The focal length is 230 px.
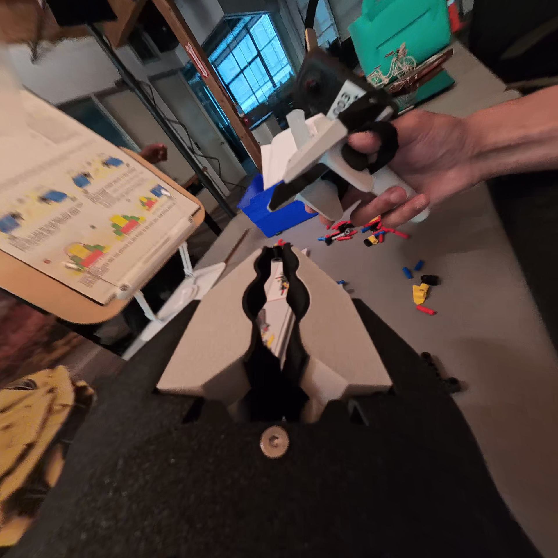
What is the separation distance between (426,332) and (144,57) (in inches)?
247.39

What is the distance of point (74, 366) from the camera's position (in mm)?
304

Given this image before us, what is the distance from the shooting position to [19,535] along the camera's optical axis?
0.748 feet

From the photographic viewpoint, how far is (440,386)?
65 millimetres

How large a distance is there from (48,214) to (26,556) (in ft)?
1.637

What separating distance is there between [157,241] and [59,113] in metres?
0.326

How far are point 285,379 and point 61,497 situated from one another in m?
0.202

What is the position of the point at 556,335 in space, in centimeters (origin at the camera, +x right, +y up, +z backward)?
(18.3, -3.7, -15.5)

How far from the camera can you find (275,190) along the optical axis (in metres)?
0.199

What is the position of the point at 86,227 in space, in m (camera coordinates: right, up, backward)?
(-0.330, 0.087, -0.400)

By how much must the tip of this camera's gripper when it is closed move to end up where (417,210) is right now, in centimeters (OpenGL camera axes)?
(12.5, 4.7, -5.9)

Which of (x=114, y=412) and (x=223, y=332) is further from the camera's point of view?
(x=223, y=332)

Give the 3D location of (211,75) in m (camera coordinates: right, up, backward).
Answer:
(-1.050, 3.155, -3.639)

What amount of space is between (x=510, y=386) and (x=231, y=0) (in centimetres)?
673.4

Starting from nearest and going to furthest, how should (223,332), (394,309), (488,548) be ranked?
(488,548)
(223,332)
(394,309)

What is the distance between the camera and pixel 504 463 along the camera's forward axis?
0.444 feet

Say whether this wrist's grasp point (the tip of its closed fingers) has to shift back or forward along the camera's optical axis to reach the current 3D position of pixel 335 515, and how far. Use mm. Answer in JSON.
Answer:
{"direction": "back", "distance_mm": 112}

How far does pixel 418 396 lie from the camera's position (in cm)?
6.2

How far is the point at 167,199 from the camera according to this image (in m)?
0.502

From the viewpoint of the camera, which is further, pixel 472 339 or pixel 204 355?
pixel 472 339

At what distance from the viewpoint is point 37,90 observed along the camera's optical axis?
300.4 cm

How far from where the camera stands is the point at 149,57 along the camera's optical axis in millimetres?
4341

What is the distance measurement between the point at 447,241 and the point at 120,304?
47.4 cm

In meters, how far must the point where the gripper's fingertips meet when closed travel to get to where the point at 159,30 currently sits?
6.560

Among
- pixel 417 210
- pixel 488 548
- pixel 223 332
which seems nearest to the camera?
pixel 488 548

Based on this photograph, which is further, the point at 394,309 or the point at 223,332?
the point at 394,309

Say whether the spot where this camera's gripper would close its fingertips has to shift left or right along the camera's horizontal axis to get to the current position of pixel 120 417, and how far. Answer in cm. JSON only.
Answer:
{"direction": "left", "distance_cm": 3.9}
